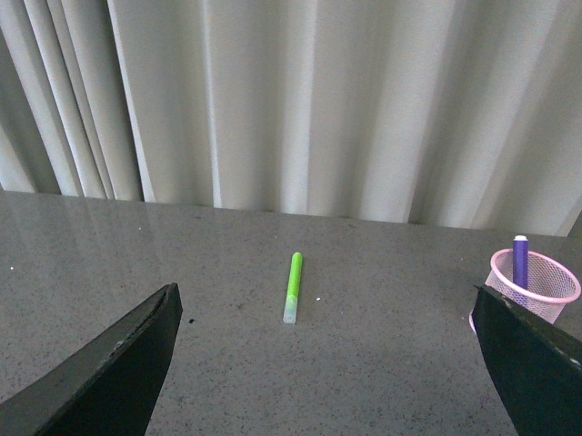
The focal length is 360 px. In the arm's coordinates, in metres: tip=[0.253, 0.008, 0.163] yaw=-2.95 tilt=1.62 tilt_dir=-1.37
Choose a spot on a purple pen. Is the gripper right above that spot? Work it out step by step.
Purple pen: pixel (520, 241)
Spot straight below the gripper: below the image
Gap right in the image ≈ 0.269 m
Gap up in the image ≈ 0.292 m
Image right, in the arm's axes = (cos(yaw), sin(yaw)) = (cos(-2.95), sin(-2.95)) = (-0.982, -0.190)
Image up, in the arm's axes = (-sin(yaw), cos(yaw)) = (0.190, -0.982)
Move = gap right · image right + gap up · image up = 0.269 · (-0.982, -0.190) + 0.292 · (0.190, -0.982) = (-0.209, -0.338) m
New position = tip + move = (0.253, 0.008) + (-0.209, -0.338) = (0.044, -0.330) m
Length of the move = √((-0.209)² + (-0.338)²) = 0.397 m
Lined up (within 0.02 m)? 0.397 ≥ 0.02, so no
